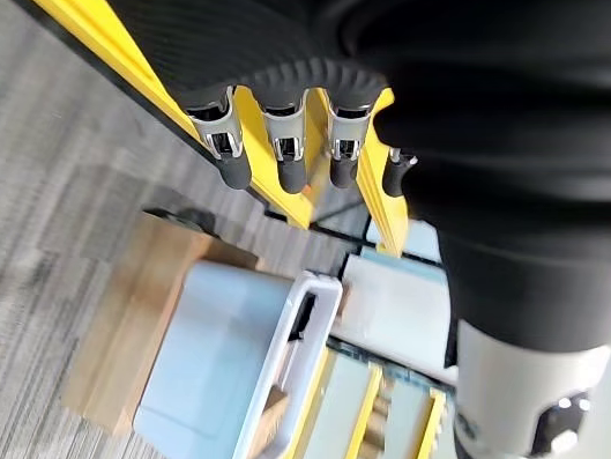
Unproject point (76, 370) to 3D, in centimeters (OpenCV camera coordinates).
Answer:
(-48.0, 29.7, 73.9)

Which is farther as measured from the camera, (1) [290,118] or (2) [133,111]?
(2) [133,111]

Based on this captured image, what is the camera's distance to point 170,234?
767mm

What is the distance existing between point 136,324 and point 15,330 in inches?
7.66

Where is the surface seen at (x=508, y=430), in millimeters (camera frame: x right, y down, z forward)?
(41, 40, 69)

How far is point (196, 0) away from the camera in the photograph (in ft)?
0.221

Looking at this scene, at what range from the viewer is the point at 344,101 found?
4.87 inches

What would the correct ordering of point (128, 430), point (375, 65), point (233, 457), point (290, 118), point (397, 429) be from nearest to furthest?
point (375, 65), point (290, 118), point (233, 457), point (128, 430), point (397, 429)

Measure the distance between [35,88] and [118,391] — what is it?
0.555 meters

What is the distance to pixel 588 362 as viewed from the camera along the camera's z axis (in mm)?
60

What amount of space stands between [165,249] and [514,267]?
30.56 inches

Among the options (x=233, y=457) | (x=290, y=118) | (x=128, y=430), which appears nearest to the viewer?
(x=290, y=118)

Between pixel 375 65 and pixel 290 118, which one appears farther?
pixel 290 118

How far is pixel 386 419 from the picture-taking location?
1800mm

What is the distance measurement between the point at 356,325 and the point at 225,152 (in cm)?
202.4

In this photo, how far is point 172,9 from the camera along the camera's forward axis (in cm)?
7.1

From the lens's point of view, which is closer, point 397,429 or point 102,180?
point 102,180

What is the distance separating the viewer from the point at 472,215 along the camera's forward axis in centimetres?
5.9

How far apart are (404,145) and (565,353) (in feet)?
0.149

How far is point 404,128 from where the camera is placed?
0.064m

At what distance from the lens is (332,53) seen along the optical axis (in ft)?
0.228

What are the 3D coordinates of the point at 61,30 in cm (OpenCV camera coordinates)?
(-38.2, -31.0, 59.8)

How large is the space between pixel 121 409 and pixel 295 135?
75.4 centimetres
